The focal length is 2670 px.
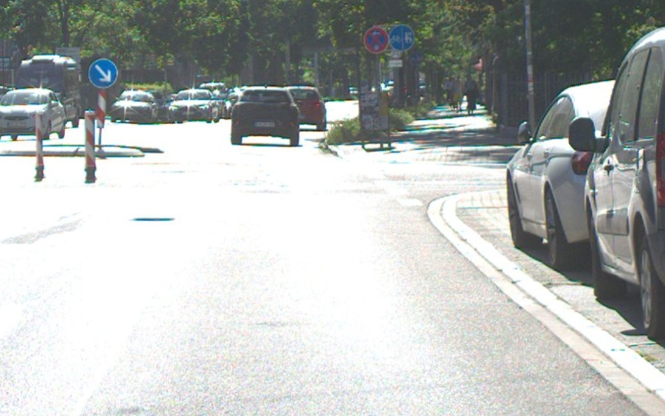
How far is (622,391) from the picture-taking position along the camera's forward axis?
13306 millimetres

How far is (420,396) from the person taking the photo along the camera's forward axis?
13.0 meters

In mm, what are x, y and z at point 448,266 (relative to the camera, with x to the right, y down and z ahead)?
(933, 470, 21695)

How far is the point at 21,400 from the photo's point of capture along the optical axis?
501 inches

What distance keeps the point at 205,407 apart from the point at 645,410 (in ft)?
6.78

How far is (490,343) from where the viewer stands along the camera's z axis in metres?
15.5

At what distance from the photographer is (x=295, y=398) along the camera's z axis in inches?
507

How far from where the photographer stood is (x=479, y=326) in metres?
16.6

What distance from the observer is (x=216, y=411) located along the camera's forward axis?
1246 cm

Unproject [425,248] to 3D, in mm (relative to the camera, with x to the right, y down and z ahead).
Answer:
(837, 365, 24119)

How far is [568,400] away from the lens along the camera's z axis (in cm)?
1287

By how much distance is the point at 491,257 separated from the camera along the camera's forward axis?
23.0 m

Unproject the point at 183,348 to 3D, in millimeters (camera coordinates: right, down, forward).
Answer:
(-845, 791, 15151)
